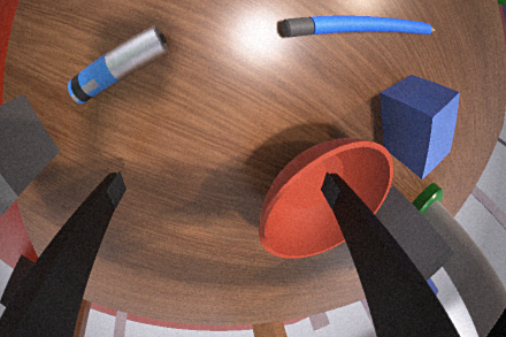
[INFO] horizontal and vertical gripper correction for the block at (419, 122): Right 11.0 cm, then up 3.5 cm
[INFO] offset from gripper axis to the cube at (16, 151): Left 11.0 cm, then up 2.8 cm
[INFO] the block at (414, 234) alignment move from the gripper's centerline: Right 16.2 cm, then down 5.8 cm
[INFO] the pen left/right of gripper: Right
[INFO] required gripper move to reach the battery: Left 4.3 cm, then up 5.7 cm, then forward 0.4 cm
[INFO] the pen along-axis distance ahead of gripper: 2.0 cm
[INFO] required lateral move for the bowl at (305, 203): Right
